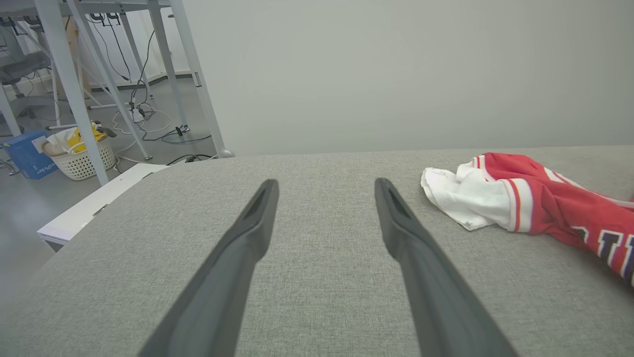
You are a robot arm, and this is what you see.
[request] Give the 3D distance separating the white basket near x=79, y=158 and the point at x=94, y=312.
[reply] 120.4 cm.
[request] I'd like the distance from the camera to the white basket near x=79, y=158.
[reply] 102.3 cm.
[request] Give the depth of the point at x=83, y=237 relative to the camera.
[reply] 28.4 cm.
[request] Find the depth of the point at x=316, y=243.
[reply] 23.3 cm.
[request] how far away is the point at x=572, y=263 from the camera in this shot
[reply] 19.3 cm.
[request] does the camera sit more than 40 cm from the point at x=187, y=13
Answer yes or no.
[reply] Yes.
